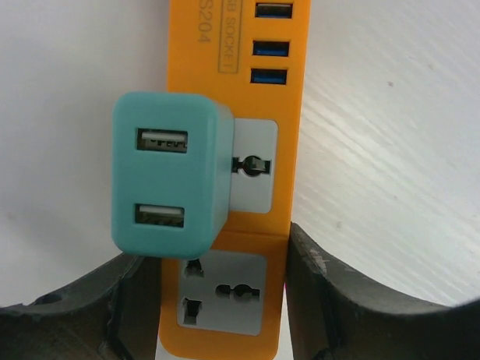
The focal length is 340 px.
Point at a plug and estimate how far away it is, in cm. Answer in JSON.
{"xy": [172, 132], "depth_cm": 7.5}
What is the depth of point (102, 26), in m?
0.142
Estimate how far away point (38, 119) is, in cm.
14.6
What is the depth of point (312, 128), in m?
0.156
